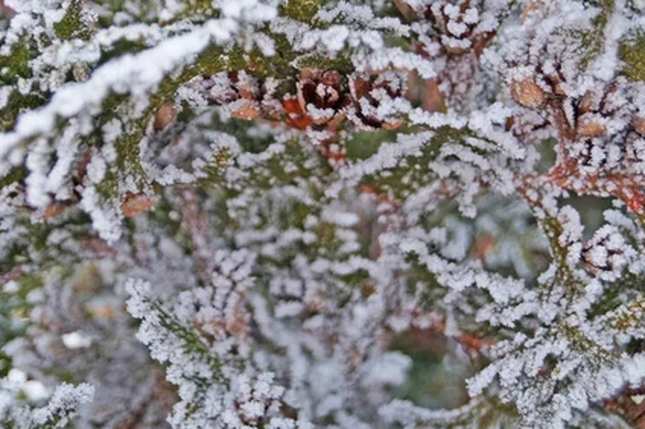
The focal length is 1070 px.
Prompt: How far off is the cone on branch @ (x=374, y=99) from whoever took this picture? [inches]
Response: The depth is 7.0 in.

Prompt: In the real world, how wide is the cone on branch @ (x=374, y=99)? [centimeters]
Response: Roughly 1.0 cm.

